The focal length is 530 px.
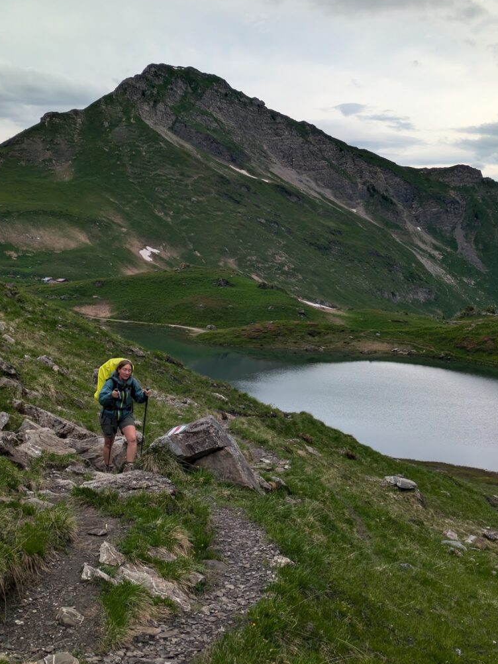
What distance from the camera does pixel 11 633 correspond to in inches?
314

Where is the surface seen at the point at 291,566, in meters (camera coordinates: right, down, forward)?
(0.93, 5.12, 11.54)

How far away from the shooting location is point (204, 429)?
17261mm

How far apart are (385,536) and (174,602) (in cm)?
1386

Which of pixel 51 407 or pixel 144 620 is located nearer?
pixel 144 620

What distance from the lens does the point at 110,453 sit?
16.4 meters

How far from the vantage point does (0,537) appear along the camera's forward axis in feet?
30.6

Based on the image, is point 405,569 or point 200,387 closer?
point 405,569

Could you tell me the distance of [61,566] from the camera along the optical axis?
31.9 ft

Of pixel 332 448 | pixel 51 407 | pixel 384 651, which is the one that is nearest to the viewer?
pixel 384 651

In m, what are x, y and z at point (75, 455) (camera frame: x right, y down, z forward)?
(-5.39, 3.84, 16.36)

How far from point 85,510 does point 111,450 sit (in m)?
4.42

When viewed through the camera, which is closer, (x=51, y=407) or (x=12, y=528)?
(x=12, y=528)

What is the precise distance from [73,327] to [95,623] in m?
33.4

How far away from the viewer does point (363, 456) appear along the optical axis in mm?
36272

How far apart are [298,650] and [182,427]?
931 cm

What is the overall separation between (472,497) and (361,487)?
42.4 ft

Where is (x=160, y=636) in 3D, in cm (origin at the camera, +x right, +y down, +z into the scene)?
(-145, 500, 867)

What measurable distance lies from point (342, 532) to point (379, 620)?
656 cm

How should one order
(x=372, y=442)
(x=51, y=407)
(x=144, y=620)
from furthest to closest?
(x=372, y=442) > (x=51, y=407) > (x=144, y=620)

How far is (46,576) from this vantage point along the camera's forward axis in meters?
9.38

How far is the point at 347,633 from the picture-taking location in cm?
1031

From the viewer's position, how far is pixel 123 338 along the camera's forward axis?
148 ft
